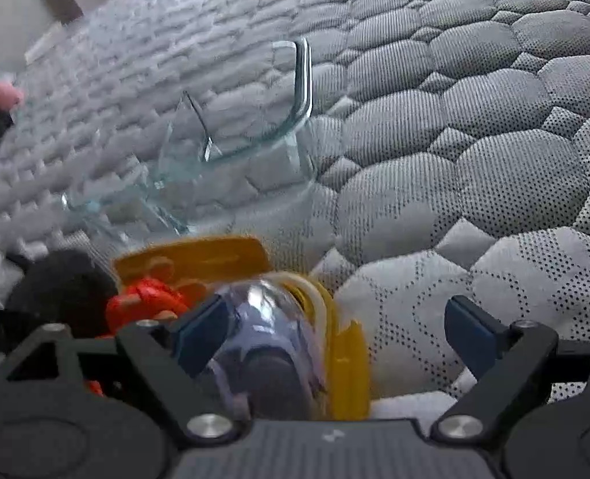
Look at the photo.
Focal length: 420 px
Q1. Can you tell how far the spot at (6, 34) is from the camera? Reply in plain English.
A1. From the lens, the spot at (6, 34) is about 119.1 centimeters away.

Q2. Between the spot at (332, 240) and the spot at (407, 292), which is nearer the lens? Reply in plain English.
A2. When the spot at (407, 292) and the spot at (332, 240) are compared by distance to the camera, the closer is the spot at (407, 292).

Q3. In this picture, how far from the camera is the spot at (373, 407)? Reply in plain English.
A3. Measured from the camera, the spot at (373, 407) is 17.0 centimeters away.

